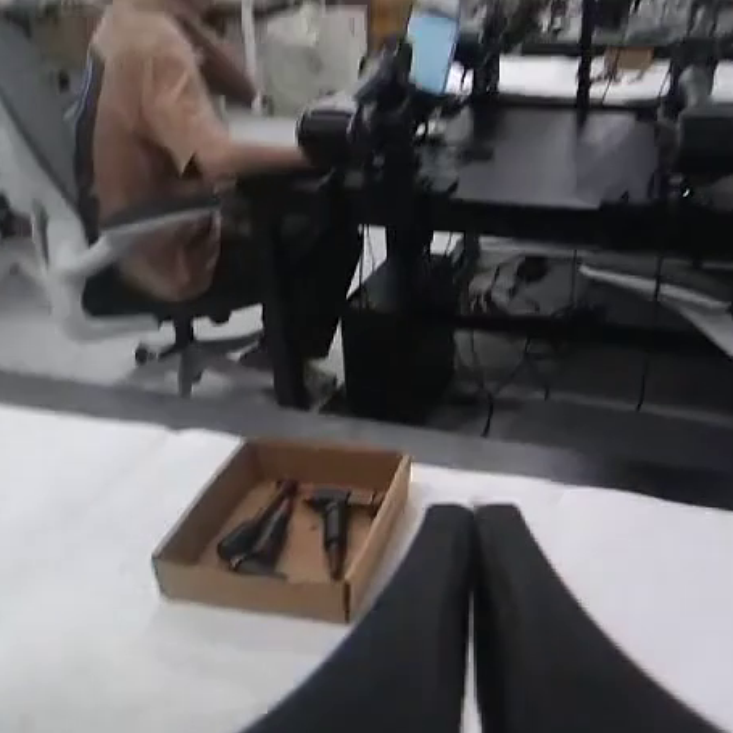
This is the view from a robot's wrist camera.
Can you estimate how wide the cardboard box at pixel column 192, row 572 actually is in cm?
16.1 cm.

